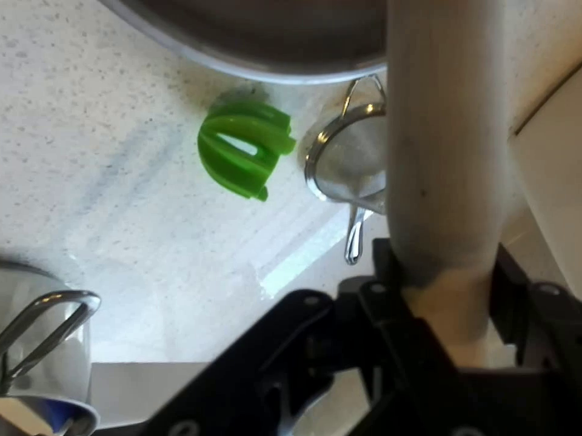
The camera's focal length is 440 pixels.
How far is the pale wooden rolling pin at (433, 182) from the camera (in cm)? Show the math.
Real size ≈ 3.7 cm
Edges: (387, 182), (504, 182)
Size in the image = 504 - 387 = 117 px
Distance from the camera = focal length · real size / size in the image = 440 · 3.7 / 117 = 13.9 cm
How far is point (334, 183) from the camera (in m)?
0.364
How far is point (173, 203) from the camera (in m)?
0.339
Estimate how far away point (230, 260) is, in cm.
42.8
